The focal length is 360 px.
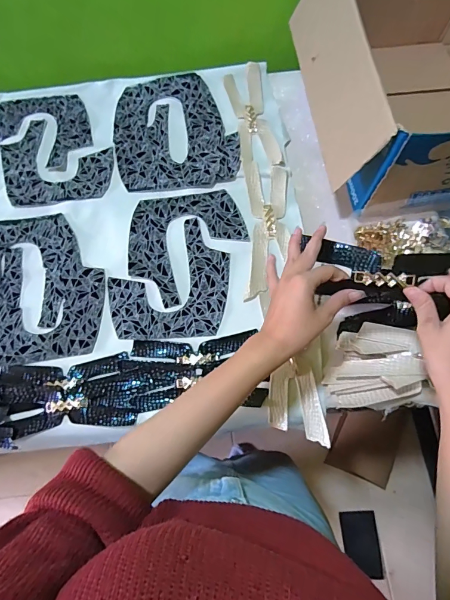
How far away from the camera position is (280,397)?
1.667ft

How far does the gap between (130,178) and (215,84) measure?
24.1 cm

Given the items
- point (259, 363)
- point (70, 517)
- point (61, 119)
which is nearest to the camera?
point (70, 517)

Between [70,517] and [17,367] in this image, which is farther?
[17,367]

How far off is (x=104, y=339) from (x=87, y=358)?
36mm

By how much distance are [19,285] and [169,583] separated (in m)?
0.521

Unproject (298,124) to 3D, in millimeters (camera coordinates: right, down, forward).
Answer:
(133, -317, 656)

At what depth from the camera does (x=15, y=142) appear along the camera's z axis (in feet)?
2.068

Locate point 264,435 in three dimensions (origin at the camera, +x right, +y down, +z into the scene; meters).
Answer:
(0.125, 0.426, 1.146)

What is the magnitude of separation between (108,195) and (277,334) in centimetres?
39.4

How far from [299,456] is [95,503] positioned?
38.21 inches

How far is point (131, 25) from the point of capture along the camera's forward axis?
67.2 centimetres

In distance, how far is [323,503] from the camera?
1.100m

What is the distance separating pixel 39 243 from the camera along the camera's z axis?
57.9 centimetres

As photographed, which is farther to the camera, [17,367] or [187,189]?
[187,189]

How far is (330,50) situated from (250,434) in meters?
1.008

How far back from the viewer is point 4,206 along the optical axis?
598mm

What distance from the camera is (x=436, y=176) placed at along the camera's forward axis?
0.481m

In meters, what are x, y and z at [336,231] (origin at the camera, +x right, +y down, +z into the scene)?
(0.175, -0.109, 0.573)

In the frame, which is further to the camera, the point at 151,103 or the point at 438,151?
the point at 151,103

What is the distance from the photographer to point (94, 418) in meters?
0.506

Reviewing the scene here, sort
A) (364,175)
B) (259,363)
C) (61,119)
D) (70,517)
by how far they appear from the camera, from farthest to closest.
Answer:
(61,119) > (364,175) > (259,363) > (70,517)

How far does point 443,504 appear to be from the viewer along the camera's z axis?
32.0 cm
